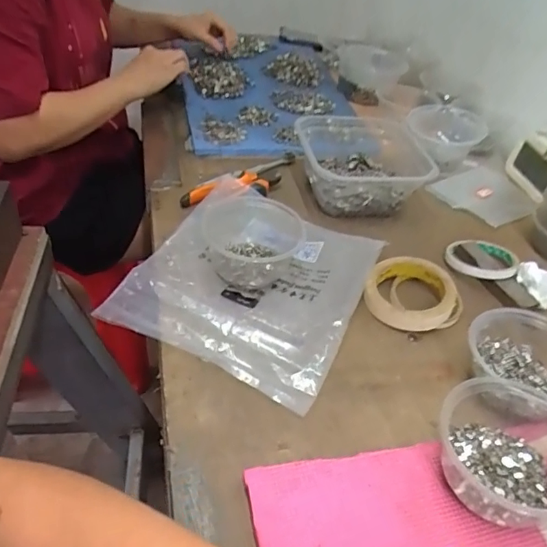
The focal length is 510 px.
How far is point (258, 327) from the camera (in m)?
0.56
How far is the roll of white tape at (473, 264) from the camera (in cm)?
64.9
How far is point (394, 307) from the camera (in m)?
0.57
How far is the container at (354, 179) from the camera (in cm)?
74.7
